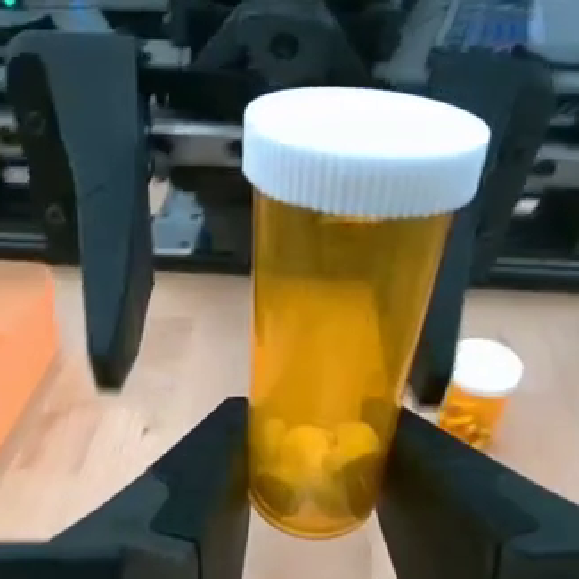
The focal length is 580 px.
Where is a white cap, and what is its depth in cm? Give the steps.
Location: (355, 152)
Edge pixels: (243, 142), (483, 163)
Apparent span = sqrt((483 - 243)^2 + (163 - 142)^2) = 241 px
True span ≈ 2.4 cm
Distance = focal length * true span / apparent span = 580 * 2.4 / 241 = 5.8 cm
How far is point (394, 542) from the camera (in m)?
0.091
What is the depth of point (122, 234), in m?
0.102
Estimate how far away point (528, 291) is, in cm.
51.3
